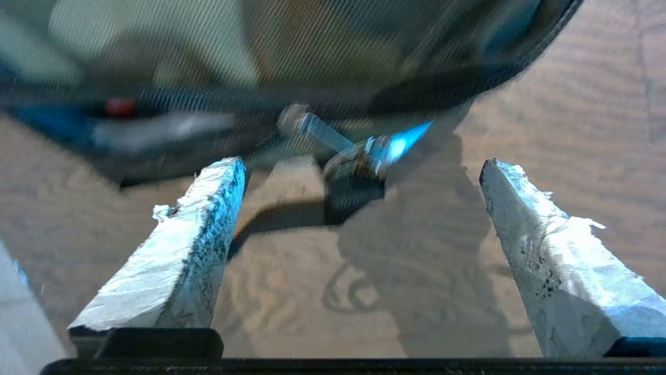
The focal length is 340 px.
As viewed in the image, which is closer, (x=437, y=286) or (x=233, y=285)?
(x=437, y=286)

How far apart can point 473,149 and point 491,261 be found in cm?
9.1

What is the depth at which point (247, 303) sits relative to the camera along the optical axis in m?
0.364

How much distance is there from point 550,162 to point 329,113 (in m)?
0.191

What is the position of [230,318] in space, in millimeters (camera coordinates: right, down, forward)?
(-119, 145, 381)

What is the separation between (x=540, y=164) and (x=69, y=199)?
495 mm

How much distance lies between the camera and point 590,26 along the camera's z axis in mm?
199

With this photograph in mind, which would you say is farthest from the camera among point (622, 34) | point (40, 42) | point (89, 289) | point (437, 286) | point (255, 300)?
point (89, 289)

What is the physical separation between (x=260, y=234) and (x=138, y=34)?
0.235 meters

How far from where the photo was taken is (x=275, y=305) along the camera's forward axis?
1.156ft

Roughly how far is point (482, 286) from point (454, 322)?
0.145 feet

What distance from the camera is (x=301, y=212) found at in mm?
305

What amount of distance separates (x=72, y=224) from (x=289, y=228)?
304mm

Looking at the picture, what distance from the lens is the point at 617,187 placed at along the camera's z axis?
22.1 cm

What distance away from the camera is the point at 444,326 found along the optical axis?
11.65 inches

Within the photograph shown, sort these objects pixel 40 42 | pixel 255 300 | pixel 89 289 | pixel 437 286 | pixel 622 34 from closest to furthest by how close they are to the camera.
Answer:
1. pixel 40 42
2. pixel 622 34
3. pixel 437 286
4. pixel 255 300
5. pixel 89 289

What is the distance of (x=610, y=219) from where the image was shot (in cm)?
22.8

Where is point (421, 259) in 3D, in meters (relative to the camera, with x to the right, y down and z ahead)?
(0.072, 0.057, 0.282)

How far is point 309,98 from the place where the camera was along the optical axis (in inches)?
4.25

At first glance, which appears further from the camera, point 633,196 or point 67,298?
point 67,298

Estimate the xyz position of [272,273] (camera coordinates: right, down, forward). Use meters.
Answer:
(-0.063, 0.084, 0.339)

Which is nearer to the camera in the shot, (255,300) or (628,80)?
(628,80)

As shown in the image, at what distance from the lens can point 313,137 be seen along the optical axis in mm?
120
